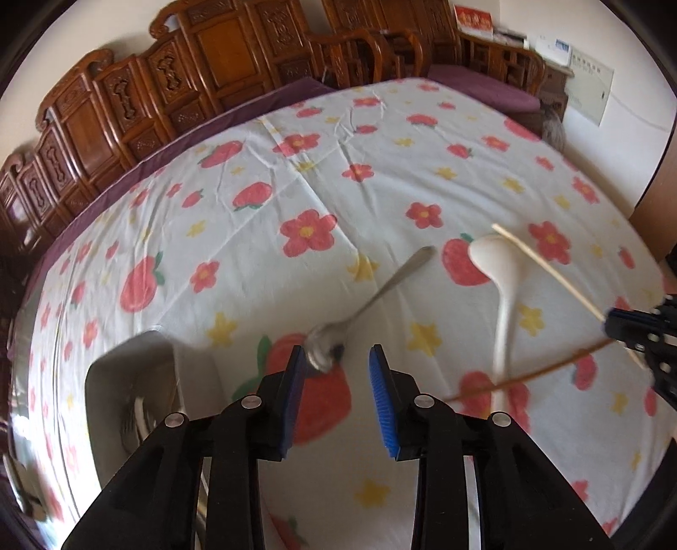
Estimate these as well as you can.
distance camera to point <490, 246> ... 7.1 inches.
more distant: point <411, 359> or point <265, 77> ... Point <265, 77>.
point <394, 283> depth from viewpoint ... 7.7 inches.
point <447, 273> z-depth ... 7.6 inches.
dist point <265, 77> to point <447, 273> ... 42.8 inches.
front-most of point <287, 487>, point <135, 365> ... Point <287, 487>.
